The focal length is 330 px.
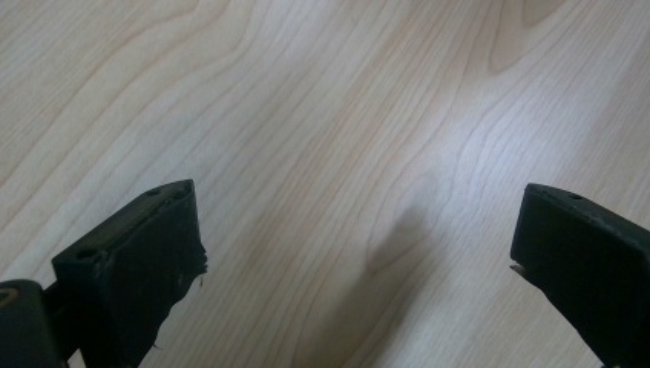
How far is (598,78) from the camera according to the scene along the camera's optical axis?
0.14 metres

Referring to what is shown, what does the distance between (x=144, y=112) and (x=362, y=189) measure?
8.9 cm

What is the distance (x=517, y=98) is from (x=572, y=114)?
0.079 ft

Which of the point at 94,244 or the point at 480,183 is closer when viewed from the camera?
the point at 94,244

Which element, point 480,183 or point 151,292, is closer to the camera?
point 151,292

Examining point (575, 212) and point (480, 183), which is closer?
point (575, 212)

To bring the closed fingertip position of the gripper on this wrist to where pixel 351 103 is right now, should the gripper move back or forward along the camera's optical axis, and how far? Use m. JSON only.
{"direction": "forward", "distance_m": 0.020}

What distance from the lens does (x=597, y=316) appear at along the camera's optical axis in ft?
0.23

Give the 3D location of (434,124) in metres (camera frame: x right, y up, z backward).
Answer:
(0.044, 0.024, -0.134)

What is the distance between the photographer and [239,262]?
0.12 metres

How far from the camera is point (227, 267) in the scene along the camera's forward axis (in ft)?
0.39

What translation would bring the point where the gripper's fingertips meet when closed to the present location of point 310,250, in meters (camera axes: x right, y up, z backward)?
(-0.015, -0.017, -0.009)

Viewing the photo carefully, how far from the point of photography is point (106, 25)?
0.13m

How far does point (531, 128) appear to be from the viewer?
0.444 ft

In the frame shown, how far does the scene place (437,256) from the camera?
0.12 m

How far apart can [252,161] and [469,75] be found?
0.315 feet

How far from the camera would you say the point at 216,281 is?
11.9cm

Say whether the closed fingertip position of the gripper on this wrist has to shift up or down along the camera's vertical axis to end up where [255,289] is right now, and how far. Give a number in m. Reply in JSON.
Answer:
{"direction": "down", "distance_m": 0.030}

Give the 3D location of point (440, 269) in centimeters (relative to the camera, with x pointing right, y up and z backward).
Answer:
(4.3, -3.2, -12.4)

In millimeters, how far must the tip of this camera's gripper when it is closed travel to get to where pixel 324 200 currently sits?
16

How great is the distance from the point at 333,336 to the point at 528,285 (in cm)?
7.6

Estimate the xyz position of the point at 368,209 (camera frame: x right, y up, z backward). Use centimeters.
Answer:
(1.6, -0.9, -12.6)

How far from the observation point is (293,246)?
0.402ft

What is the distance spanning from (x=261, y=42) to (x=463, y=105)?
3.41 inches

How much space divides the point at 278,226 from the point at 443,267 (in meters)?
0.06
